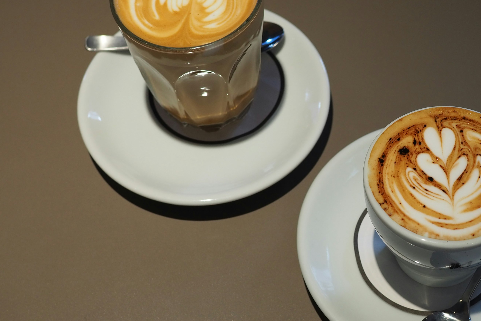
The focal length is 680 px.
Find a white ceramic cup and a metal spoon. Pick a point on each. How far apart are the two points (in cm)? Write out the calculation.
White ceramic cup: pixel (475, 250), depth ≈ 30.5 cm
Metal spoon: pixel (121, 45), depth ≈ 44.6 cm
Offset across the image ≈ 22.7 cm
Depth offset = 44.6 − 30.5 = 14.1 cm
Total distance = √(offset across the image² + depth offset²) = √(22.7² + 14.1²) = 26.7 cm
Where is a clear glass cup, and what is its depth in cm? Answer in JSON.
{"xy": [201, 67], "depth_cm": 38.1}
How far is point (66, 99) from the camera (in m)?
0.465
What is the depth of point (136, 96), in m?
0.437
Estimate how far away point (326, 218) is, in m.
0.375
